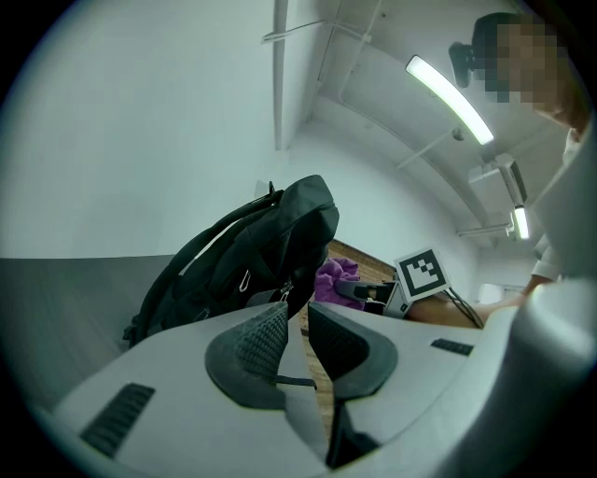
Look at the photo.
Tell me how far into the scene pixel column 308, row 147 sits, measured from the camera. (in m) Use a full sentence. Answer: Pixel column 308, row 147 appears at a camera distance of 1.85 m.
Distance of pixel column 370, row 242 from the lens? (in m) Use a full sentence. Answer: The camera sees pixel column 370, row 242 at a depth of 1.87 m.
How far off is pixel column 236, row 205 from whoever took this picture? (in m) Use a full sentence. Answer: Pixel column 236, row 205 has a depth from the camera of 1.31 m.
Please report the distance between the lens and pixel column 371, row 217. (in m) Use a full sentence. Answer: The camera's distance to pixel column 371, row 217 comes out to 1.89 m.
